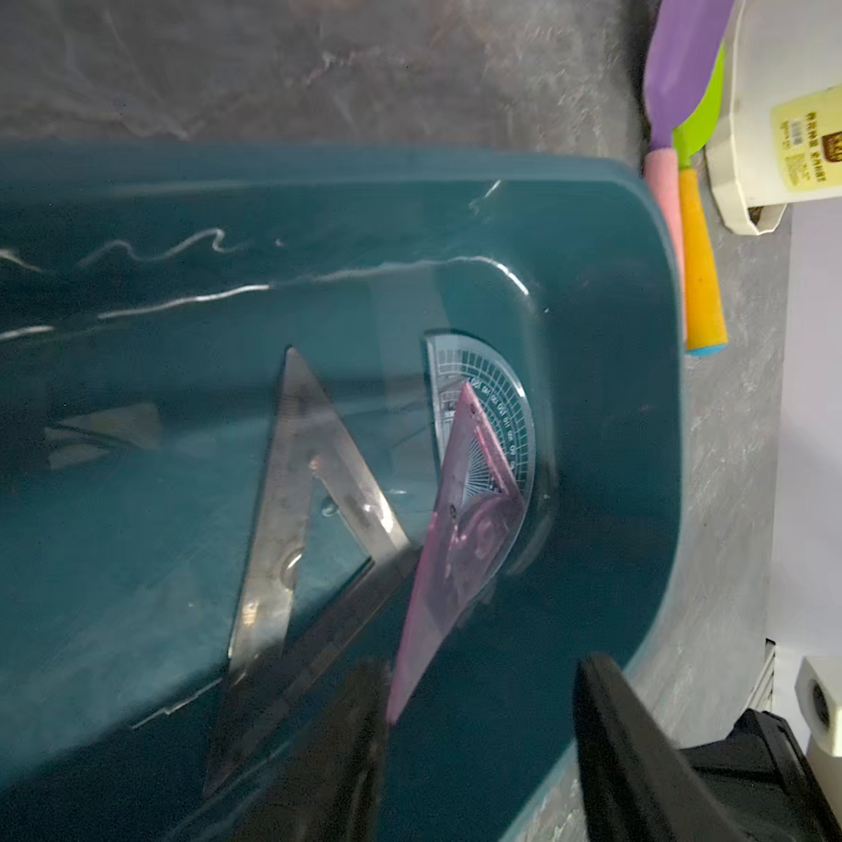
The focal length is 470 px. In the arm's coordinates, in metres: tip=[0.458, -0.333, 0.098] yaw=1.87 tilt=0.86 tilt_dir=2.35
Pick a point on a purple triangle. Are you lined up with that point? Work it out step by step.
Purple triangle: pixel (466, 555)
Where the gripper would land if lowered vertically: (304, 571)
Gap right in the picture ≈ 0.069 m
Gap up in the picture ≈ -0.015 m, after correcting for the viewing angle (in raw pixels, the point is above the landing spot)
Picture right, in the arm's axes = (cos(yaw), sin(yaw)) = (cos(1.87), sin(1.87)) = (-0.295, 0.956)
Picture up, in the arm's axes = (-sin(yaw), cos(yaw)) = (-0.956, -0.295)
Move = gap right × picture right + gap up × picture up = 0.069 × (-0.295, 0.956) + (-0.015) × (-0.956, -0.295) = (-0.006, 0.070) m
Target = tip + move = (0.458, -0.333) + (-0.006, 0.070) = (0.452, -0.263) m
Length of the move = √((-0.006)² + 0.070²) = 0.070 m
Lined up (within 0.02 m)? 0.070 ≥ 0.02, so no
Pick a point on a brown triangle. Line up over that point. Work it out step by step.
Brown triangle: pixel (289, 523)
Where the gripper would land if lowered vertically: (304, 571)
Gap right in the picture ≈ -0.004 m
Gap up in the picture ≈ 0.016 m
Picture right, in the arm's axes = (cos(yaw), sin(yaw)) = (cos(1.87), sin(1.87)) = (-0.295, 0.956)
Picture up, in the arm's axes = (-sin(yaw), cos(yaw)) = (-0.956, -0.295)
Move = gap right × picture right + gap up × picture up = -0.004 × (-0.295, 0.956) + 0.016 × (-0.956, -0.295) = (-0.014, -0.009) m
Target = tip + move = (0.458, -0.333) + (-0.014, -0.009) = (0.444, -0.342) m
Length of the move = √((-0.014)² + (-0.009)²) = 0.017 m
Lined up already (within 0.02 m)? 0.017 < 0.02, so yes
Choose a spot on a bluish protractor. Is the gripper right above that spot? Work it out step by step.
Bluish protractor: pixel (504, 393)
Where the gripper would land if lowered vertically: (304, 571)
Gap right in the picture ≈ 0.089 m
Gap up in the picture ≈ 0.047 m
Picture right, in the arm's axes = (cos(yaw), sin(yaw)) = (cos(1.87), sin(1.87)) = (-0.295, 0.956)
Picture up, in the arm's axes = (-sin(yaw), cos(yaw)) = (-0.956, -0.295)
Move = gap right × picture right + gap up × picture up = 0.089 × (-0.295, 0.956) + 0.047 × (-0.956, -0.295) = (-0.071, 0.071) m
Target = tip + move = (0.458, -0.333) + (-0.071, 0.071) = (0.387, -0.262) m
Length of the move = √((-0.071)² + 0.071²) = 0.100 m
Lined up (within 0.02 m)? 0.100 ≥ 0.02, so no
